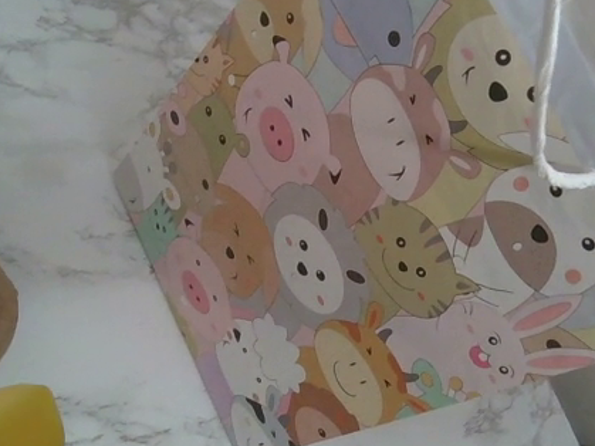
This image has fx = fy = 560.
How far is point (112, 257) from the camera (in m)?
0.35
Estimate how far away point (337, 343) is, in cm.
27.1
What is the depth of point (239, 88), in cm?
27.3
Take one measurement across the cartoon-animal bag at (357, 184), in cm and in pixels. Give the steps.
Real span ≈ 27.6 cm
Endpoints: (157, 274), (591, 80)
Span in the image = √((591 − 157)² + (274 − 80)²) = 475 px
